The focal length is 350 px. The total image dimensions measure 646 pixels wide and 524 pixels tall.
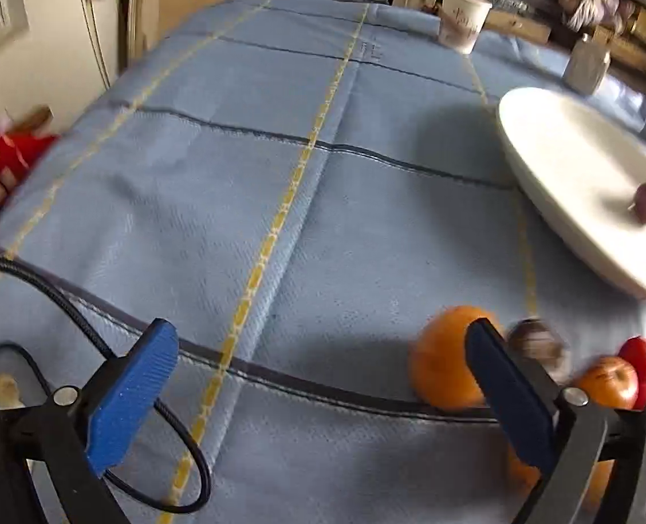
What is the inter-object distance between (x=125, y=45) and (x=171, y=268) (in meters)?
1.50

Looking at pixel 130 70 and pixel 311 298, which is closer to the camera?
pixel 311 298

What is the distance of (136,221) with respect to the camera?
0.605 feet

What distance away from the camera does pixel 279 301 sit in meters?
0.17

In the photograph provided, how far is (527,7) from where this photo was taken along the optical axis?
0.89 m

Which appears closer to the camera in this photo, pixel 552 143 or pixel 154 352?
pixel 154 352

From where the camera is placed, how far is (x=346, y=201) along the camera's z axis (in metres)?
0.21

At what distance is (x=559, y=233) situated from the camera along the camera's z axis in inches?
7.34

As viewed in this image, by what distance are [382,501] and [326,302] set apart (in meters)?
0.10

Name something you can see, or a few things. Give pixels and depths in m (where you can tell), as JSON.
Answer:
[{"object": "black cable", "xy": [85, 334]}, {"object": "orange", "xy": [446, 362], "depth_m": 0.128}]

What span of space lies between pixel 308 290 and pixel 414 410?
7.8 centimetres

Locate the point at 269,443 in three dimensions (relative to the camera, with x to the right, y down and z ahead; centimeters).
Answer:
(-2.2, 7.7, 13.3)

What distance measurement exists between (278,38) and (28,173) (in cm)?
31.2

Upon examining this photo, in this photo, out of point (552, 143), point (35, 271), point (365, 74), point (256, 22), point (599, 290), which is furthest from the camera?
point (256, 22)

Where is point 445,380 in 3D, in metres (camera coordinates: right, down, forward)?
(0.048, 0.048, 0.128)

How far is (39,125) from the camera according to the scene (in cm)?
39.5

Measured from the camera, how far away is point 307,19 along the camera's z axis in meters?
0.41

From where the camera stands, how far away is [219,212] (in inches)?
7.74
